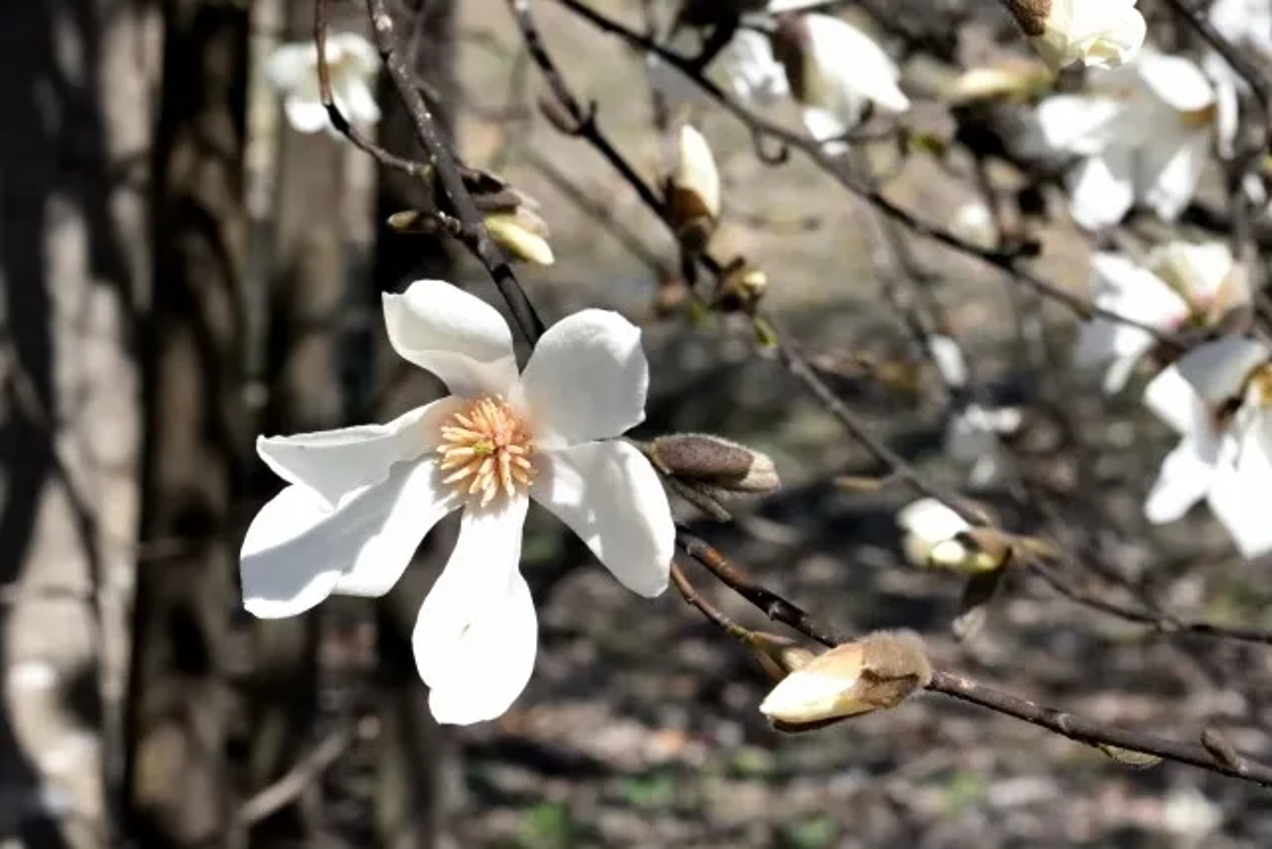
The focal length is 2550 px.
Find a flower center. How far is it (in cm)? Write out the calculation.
Position in the image: (485, 450)
Edge pixels: (477, 398), (495, 496)
Size in pixels = √((495 - 477)² + (496 - 398)²) = 100 px
Physical size ≈ 2.1 cm
Distance from the camera = focal length × physical size / size in pixels = 2550 × 2.1 / 100 = 53.5 cm
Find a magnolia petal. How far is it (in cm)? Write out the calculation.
Position in the image: (334, 541)
Edge pixels: (243, 583), (436, 496)
Size in pixels = √((436 - 243)² + (583 - 496)²) = 212 px
Physical size ≈ 4.3 cm
Distance from the camera = focal length × physical size / size in pixels = 2550 × 4.3 / 212 = 51.7 cm
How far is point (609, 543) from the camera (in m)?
0.500
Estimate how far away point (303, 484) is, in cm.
51.7
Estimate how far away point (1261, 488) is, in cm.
66.8
